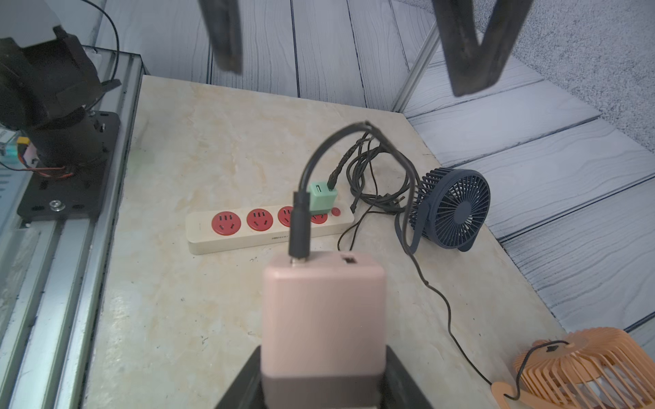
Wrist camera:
### left or right to line up w/ the slatted navy fan at column 451, row 203?
Right

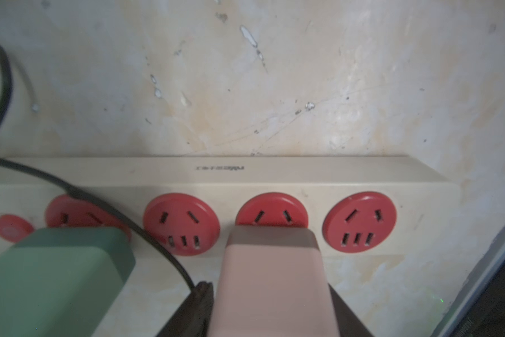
### left or right to line up w/ the power strip at column 224, row 181?
Left

